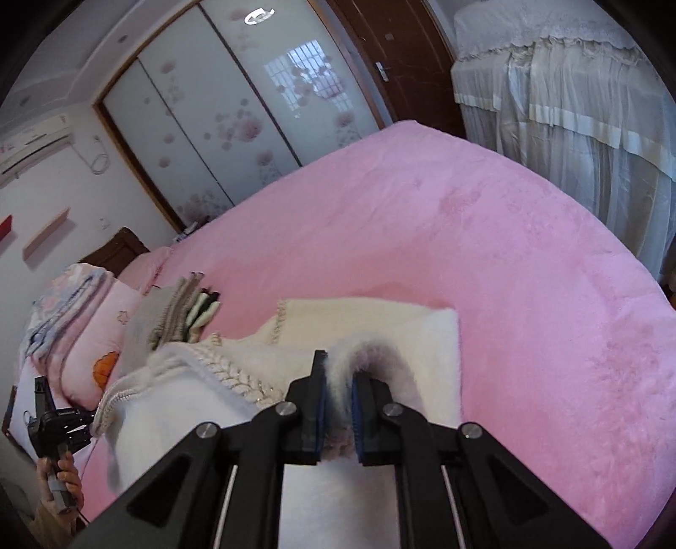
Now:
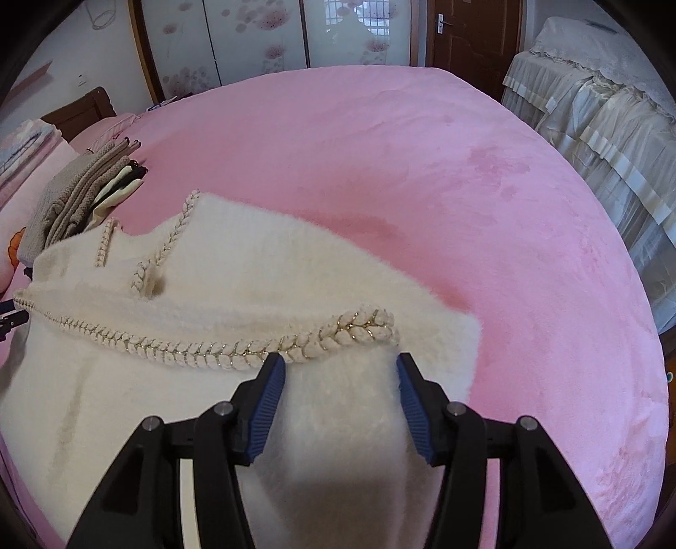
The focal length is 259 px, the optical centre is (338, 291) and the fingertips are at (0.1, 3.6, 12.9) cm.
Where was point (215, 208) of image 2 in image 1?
[299, 306]
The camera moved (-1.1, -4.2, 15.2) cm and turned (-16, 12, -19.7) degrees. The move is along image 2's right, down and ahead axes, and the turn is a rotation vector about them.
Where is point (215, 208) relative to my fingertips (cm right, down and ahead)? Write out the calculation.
In image 1: (299, 306)
Lens distortion: too large to triangulate
Depth by eye ≈ 21.2 cm
Right of the camera ≈ -11.4 cm
Down from the camera ≈ -7.7 cm
Offset = (right, down, depth) - fingertips = (-11.4, -7.7, 21.2) - (0.1, 3.6, 12.9) = (-11.5, -11.3, 8.3) cm
If I closed now, would that point be between the fingertips? no
